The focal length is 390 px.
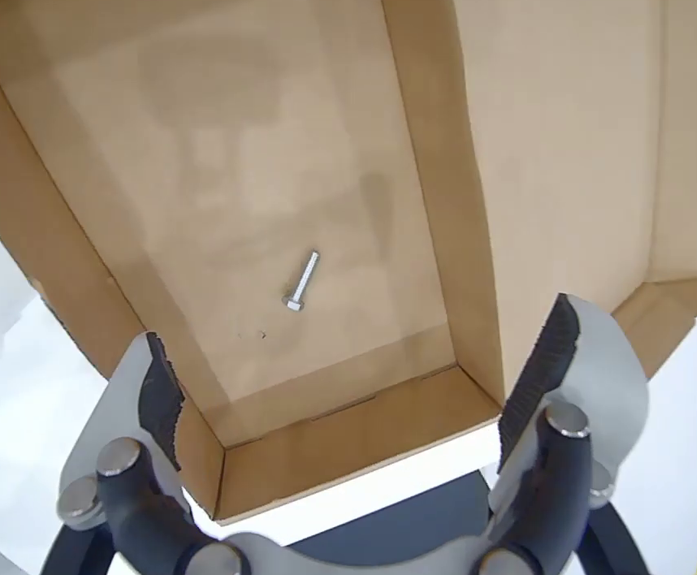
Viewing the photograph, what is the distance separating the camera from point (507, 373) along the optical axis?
0.246m

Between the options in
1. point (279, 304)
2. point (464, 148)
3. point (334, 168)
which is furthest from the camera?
point (279, 304)

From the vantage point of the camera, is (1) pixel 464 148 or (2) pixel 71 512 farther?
(1) pixel 464 148

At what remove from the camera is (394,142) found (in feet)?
0.788

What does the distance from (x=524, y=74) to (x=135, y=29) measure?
193 millimetres

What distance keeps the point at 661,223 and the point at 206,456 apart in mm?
407

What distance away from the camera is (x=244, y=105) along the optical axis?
221mm

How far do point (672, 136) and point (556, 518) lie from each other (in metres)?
0.340

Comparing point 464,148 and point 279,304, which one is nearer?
point 464,148

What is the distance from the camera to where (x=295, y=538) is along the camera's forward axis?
0.369 m

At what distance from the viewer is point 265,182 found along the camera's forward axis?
237mm

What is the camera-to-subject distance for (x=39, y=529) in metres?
0.317

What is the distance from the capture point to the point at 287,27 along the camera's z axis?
0.689 ft

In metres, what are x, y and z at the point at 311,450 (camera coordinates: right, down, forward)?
(-0.031, 0.121, 0.282)

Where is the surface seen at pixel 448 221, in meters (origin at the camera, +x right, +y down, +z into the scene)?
(0.058, -0.040, 0.238)

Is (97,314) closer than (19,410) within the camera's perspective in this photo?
Yes

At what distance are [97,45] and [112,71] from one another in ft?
0.042

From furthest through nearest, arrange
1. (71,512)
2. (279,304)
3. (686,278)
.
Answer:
(686,278)
(279,304)
(71,512)

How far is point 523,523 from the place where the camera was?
0.205 ft

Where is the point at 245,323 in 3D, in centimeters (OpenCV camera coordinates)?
(-7.4, 2.5, 27.0)

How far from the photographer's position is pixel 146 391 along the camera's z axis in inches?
3.91

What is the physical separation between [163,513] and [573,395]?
0.286ft
